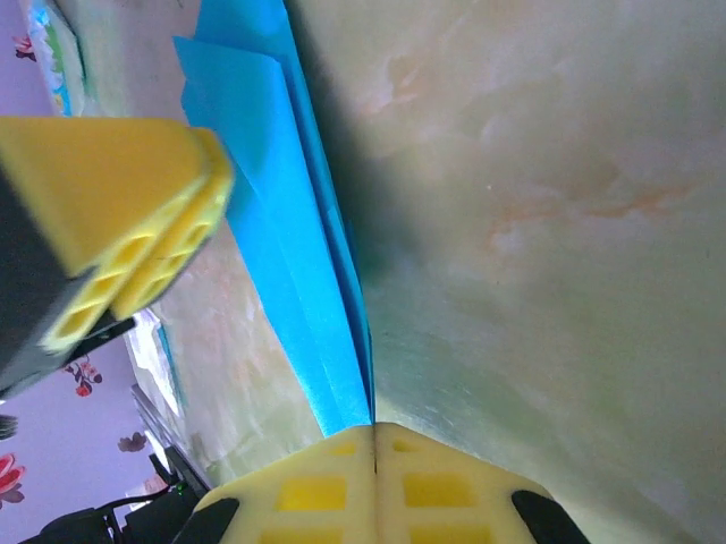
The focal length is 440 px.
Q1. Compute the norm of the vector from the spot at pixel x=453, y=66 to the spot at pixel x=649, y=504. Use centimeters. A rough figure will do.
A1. 9

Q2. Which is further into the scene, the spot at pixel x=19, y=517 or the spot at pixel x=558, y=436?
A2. spot at pixel x=19, y=517

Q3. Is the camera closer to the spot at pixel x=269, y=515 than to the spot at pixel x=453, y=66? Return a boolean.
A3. True

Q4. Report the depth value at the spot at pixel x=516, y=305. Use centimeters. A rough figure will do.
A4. 9

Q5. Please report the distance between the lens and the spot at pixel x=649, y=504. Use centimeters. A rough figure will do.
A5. 8

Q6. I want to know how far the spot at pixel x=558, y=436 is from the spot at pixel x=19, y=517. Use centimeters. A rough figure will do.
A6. 79

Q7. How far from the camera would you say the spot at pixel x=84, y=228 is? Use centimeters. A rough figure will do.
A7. 9

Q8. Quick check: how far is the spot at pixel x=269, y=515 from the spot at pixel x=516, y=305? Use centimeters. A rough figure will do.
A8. 6

